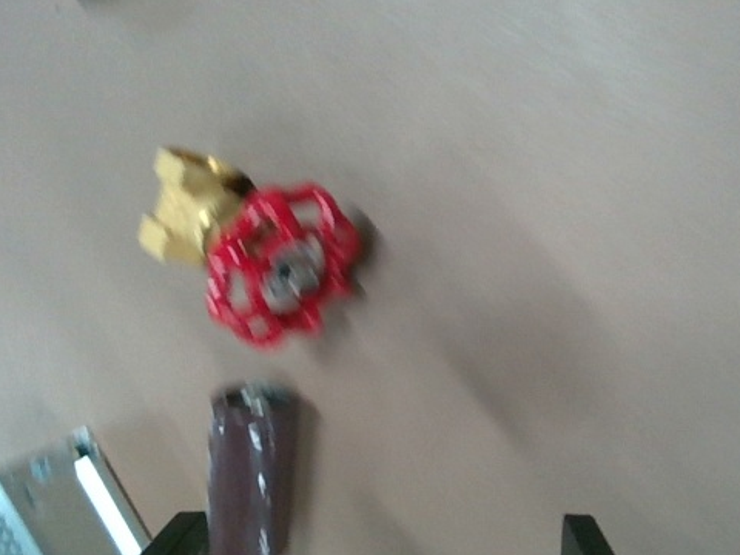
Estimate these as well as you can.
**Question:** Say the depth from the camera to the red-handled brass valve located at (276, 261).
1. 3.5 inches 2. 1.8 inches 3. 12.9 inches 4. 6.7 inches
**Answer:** 4

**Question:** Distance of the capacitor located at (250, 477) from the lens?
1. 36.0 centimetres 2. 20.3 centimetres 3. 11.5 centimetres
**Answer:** 2

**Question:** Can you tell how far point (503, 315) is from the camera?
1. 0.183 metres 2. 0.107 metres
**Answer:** 1

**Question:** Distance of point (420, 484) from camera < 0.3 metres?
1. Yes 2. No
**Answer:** 1

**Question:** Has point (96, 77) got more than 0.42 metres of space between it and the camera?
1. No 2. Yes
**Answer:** 1

